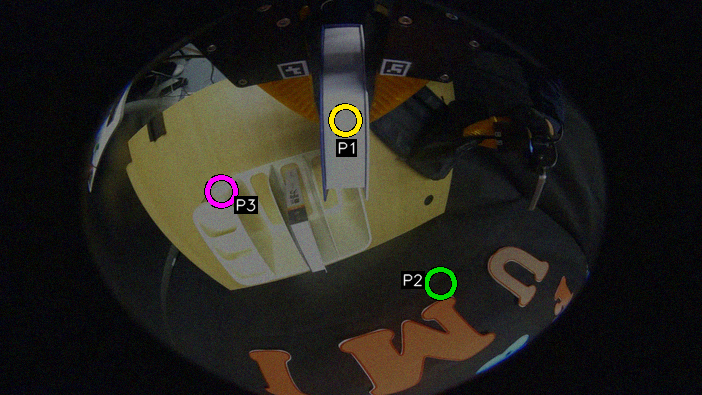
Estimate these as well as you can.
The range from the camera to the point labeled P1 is 114 mm.
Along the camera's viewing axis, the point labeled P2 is 440 mm out.
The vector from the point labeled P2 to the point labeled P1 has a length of 588 mm.
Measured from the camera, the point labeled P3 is 303 mm away.
